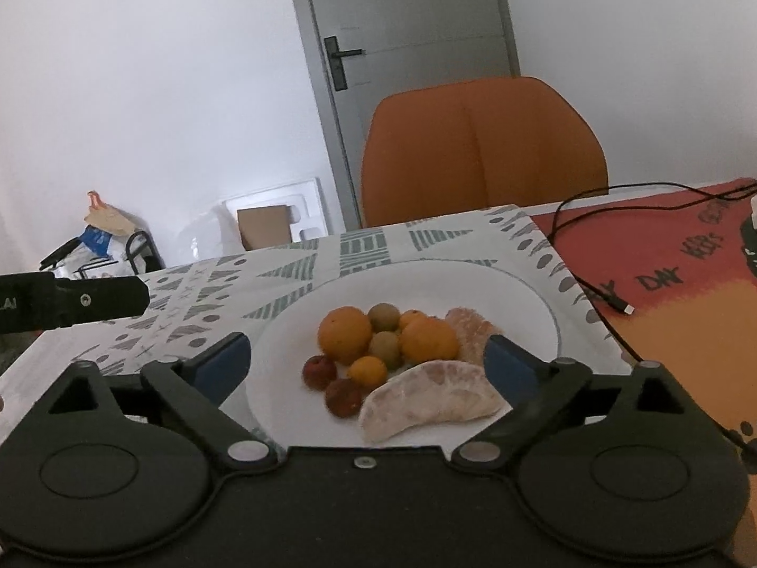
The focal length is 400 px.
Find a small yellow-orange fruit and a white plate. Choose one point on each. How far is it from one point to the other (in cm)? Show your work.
Small yellow-orange fruit: pixel (367, 369), depth ≈ 24.8 cm
White plate: pixel (523, 306), depth ≈ 25.5 cm
Gap in the image plane ≈ 11.4 cm
Depth gap = 25.5 - 24.8 = 0.7 cm
Distance = sqrt(gap in the image plane^2 + depth gap^2) = sqrt(11.4^2 + 0.7^2) = 11.4 cm
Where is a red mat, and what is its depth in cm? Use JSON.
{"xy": [682, 264], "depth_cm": 29.8}
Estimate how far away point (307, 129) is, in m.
1.627
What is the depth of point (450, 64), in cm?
150.5
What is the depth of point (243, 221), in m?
1.734
